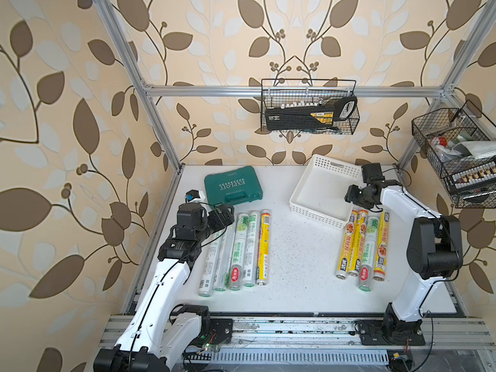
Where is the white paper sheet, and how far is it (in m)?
(478, 149), 0.648 m
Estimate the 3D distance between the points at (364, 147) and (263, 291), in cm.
82.7
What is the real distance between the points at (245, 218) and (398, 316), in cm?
61.5
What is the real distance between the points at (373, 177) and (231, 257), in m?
0.58
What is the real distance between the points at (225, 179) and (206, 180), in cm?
8.9
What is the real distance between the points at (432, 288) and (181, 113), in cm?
107.8
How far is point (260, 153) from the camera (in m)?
1.21
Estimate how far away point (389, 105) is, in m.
0.99
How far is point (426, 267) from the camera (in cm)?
50.7
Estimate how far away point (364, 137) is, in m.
1.12
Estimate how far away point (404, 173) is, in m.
1.26
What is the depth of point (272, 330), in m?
0.77
